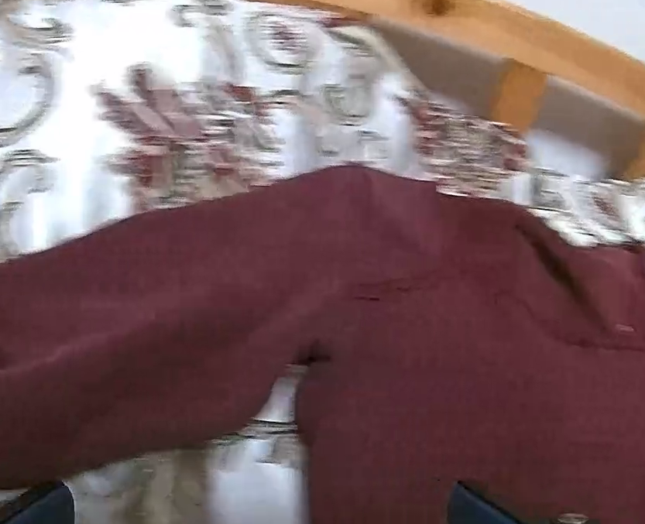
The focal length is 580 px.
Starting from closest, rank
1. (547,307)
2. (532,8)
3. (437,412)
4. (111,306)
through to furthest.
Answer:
(111,306)
(437,412)
(547,307)
(532,8)

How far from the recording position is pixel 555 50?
0.527m

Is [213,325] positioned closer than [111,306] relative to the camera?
No

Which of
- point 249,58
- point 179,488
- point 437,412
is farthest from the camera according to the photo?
point 249,58

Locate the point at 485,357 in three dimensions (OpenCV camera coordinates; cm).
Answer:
(9.7, 5.4, 33.1)

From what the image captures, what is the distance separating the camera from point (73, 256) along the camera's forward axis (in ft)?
0.769

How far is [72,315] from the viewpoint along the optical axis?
0.681 feet

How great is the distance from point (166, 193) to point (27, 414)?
16.3 cm

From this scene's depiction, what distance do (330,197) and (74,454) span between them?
9.59 inches

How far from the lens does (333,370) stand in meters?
0.294

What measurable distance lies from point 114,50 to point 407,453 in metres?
0.290

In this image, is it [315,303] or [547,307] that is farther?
[547,307]

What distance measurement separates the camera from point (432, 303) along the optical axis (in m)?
0.357

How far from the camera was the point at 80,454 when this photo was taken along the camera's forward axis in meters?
0.183

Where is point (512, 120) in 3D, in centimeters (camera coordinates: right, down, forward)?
(19.6, -15.0, 56.6)

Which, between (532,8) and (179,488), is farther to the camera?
(532,8)

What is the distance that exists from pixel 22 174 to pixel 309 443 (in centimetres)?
18.7

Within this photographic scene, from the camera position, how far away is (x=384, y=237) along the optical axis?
38.1 cm

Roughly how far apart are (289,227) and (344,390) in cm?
11.0

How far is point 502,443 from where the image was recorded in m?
0.285

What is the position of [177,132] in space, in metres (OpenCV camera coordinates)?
(-0.084, -0.079, 0.334)

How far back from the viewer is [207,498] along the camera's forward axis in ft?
0.683

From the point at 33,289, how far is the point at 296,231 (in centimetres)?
17.5
